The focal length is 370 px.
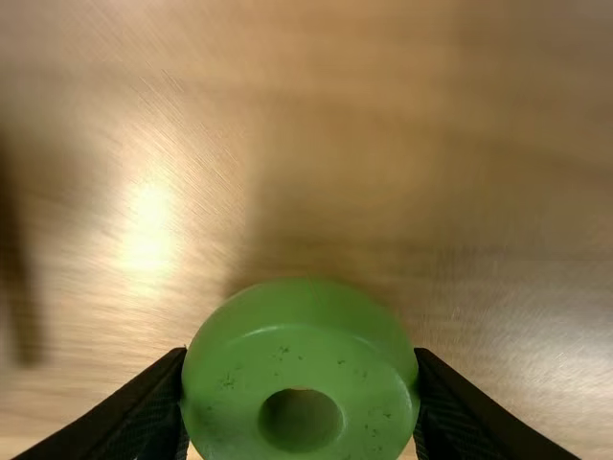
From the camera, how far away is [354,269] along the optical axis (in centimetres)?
10.6

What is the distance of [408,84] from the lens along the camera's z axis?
0.09 m

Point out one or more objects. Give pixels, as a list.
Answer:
- light green ring (301, 364)

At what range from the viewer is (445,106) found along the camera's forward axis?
0.302 ft

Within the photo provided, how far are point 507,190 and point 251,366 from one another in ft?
0.26

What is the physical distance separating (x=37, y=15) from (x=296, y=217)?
7.8cm

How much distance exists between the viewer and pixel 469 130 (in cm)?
9.4

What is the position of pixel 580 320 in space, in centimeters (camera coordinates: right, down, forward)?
(8.4, 2.7, 11.0)

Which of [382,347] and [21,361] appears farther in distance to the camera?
[21,361]

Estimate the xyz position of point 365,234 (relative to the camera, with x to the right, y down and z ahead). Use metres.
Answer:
(0.018, 0.001, 0.103)

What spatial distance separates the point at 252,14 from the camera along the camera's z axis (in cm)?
8.6

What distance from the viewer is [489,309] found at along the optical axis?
109 millimetres

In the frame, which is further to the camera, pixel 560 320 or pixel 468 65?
pixel 560 320

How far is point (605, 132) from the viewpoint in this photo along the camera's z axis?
3.69 inches

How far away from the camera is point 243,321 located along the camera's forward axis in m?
0.07

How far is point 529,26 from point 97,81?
105 mm

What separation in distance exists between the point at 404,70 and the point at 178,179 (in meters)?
0.06

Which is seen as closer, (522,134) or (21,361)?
(522,134)
